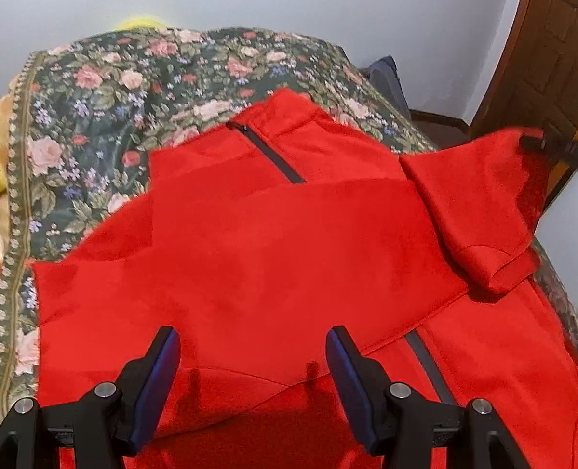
The distance from the camera to the surface at (320, 148) comes out to 30.1 cm.
The distance from the camera to the surface at (423, 75) comes out to 147.9 cm.
The distance from the camera to the surface at (361, 289) comes out to 20.0 cm.
The distance from the camera to the surface at (171, 251) comes out to 24.1 cm.
The distance from the camera to the surface at (240, 57) comes out to 47.3 cm.
The distance from the camera to the surface at (307, 263) comes out to 21.1 cm.
The image puts the surface at (94, 264) at a depth of 25.1 cm.
